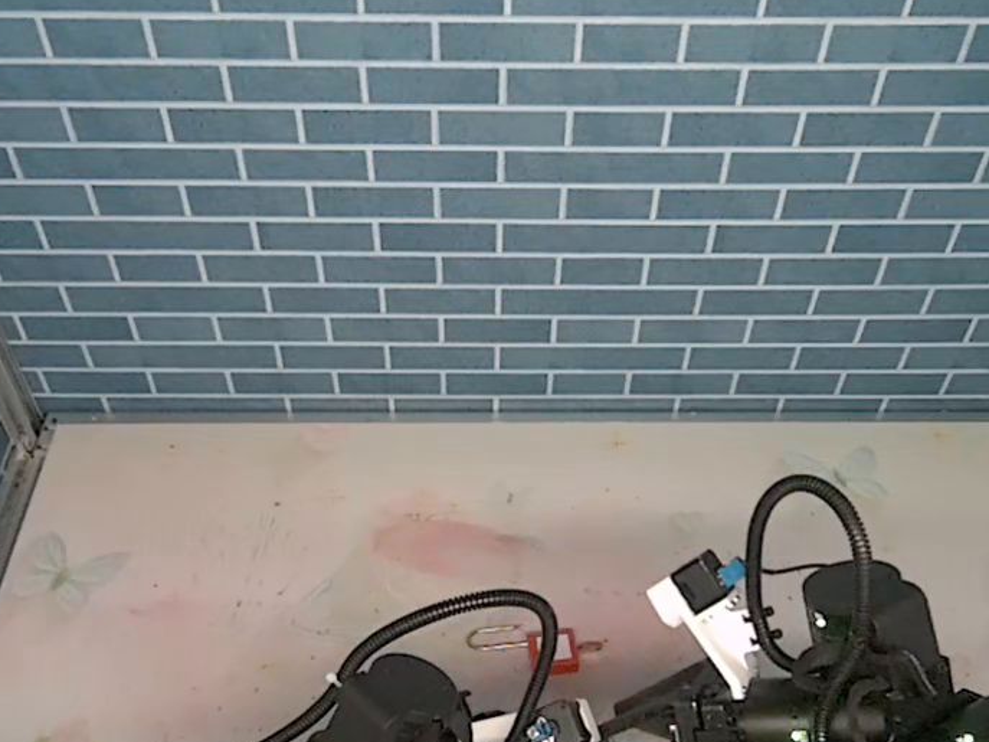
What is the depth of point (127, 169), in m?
1.020
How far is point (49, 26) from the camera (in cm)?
91.9
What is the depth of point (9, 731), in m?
0.983
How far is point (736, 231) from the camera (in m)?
1.077
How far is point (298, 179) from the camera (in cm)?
103.1
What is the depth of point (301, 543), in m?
1.123
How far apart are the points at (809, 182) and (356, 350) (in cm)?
51.1
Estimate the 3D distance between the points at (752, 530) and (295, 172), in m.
0.618
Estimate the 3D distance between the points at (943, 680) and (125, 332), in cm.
92.4
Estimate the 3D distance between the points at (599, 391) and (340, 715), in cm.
70.7
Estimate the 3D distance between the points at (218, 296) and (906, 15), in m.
0.717
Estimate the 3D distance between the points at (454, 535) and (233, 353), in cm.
33.2
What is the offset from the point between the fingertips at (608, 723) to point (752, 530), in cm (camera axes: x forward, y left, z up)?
-9.2, -7.9, 13.7
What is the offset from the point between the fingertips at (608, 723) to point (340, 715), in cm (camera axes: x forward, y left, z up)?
-12.1, 17.1, 2.9
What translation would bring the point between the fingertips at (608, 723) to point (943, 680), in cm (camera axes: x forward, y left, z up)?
-12.4, -18.2, 5.0
